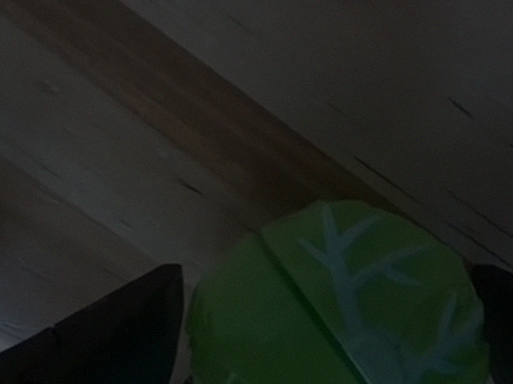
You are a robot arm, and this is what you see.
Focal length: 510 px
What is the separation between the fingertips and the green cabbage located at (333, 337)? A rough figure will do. 0.03 metres
